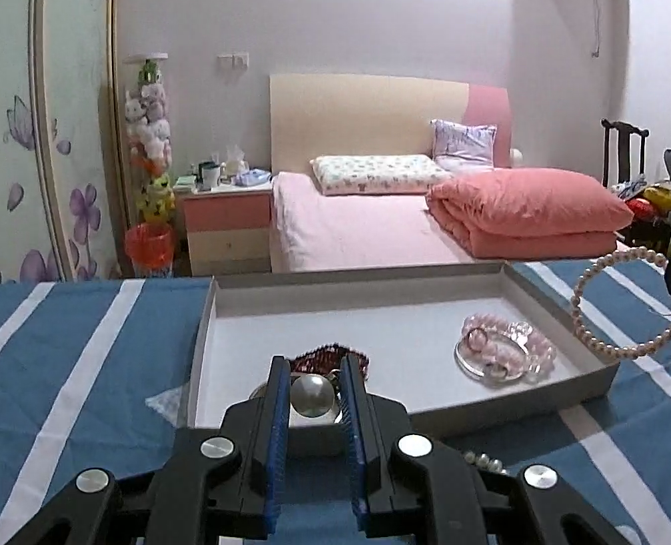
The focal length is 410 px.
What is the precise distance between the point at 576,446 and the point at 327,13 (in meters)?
2.362

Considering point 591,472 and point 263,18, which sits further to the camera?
point 263,18

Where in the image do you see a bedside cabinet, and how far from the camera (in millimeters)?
(227, 226), 2035 millimeters

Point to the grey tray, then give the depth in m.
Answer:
[517, 412], 0.262 m

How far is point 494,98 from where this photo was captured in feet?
7.502

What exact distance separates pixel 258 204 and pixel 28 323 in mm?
1702

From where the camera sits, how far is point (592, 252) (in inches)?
52.29

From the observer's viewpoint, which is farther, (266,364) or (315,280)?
(315,280)

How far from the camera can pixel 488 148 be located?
89.74 inches

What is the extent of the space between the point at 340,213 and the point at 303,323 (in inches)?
52.32

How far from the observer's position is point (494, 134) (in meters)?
2.318

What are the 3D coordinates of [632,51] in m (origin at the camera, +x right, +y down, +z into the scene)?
(2.316, -1.667, 2.194)

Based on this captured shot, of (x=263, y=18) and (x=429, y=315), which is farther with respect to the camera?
(x=263, y=18)

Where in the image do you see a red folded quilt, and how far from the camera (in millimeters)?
(530, 212), 1248 millimeters

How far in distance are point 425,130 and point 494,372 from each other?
2.207 meters

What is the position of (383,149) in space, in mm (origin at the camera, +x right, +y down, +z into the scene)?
(279, -704, 2283)

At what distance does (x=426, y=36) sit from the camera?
213.2 cm

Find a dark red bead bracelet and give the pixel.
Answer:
[330, 359]

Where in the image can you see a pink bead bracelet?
[507,349]

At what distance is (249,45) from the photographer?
198.7 centimetres

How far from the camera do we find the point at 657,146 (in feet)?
7.087

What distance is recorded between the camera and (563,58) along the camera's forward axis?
2.316m

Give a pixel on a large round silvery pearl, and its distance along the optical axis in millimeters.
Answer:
(312,397), 121 millimeters
